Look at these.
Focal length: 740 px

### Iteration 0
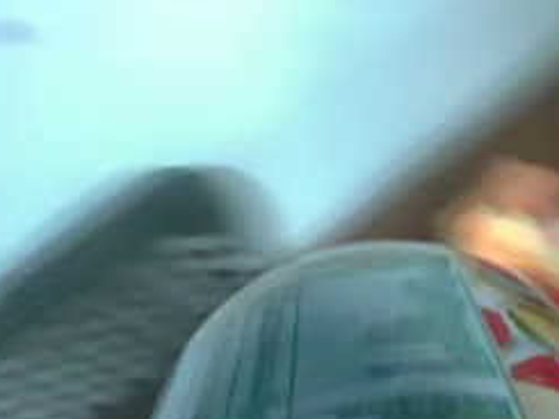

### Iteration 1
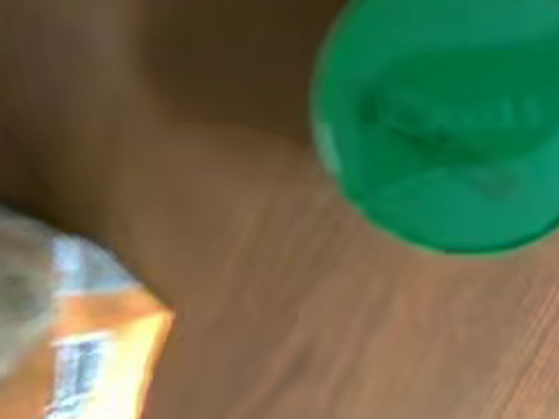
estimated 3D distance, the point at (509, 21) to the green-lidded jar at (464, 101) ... 1.9 centimeters
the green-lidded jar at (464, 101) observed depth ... 15.3 centimeters
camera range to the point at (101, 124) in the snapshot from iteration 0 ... 56.2 centimeters
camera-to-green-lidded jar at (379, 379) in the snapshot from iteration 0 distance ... 7.3 centimeters
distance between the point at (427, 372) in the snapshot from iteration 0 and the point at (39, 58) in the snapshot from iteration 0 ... 48.8 centimeters
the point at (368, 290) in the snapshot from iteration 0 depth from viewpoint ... 9.1 centimeters
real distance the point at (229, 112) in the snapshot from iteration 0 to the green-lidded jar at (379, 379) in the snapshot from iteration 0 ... 52.5 centimeters
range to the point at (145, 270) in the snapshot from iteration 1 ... 27.8 centimeters
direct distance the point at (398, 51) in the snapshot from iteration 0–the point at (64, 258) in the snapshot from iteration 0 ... 29.7 centimeters
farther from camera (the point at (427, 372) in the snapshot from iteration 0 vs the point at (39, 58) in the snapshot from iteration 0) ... The point at (39, 58) in the snapshot from iteration 0
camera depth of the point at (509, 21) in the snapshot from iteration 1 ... 14.6 centimeters
